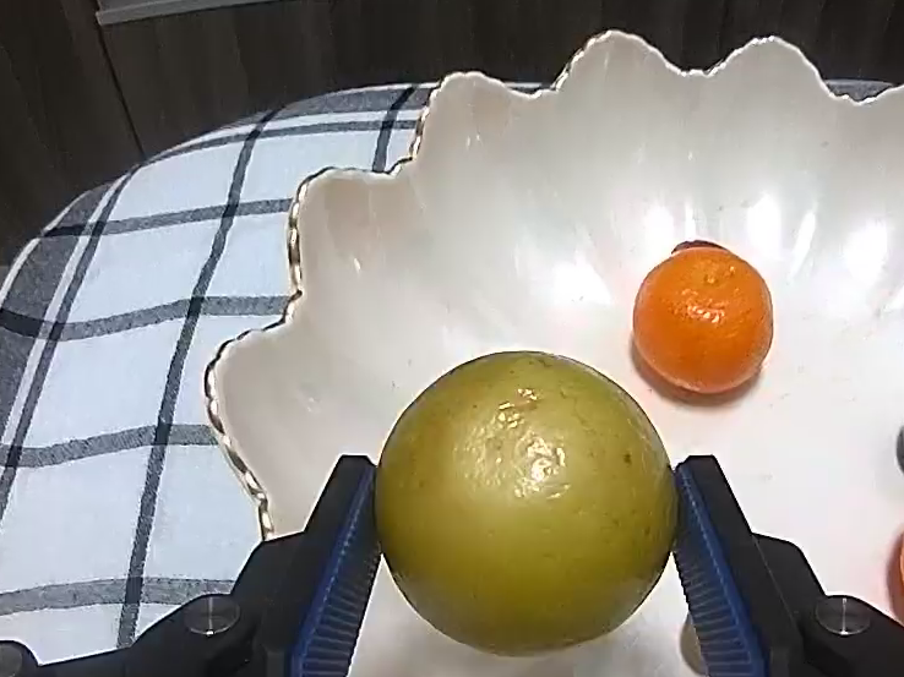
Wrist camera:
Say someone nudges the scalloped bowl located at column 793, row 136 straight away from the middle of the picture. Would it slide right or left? Right.
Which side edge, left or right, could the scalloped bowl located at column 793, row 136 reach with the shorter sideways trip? Right.
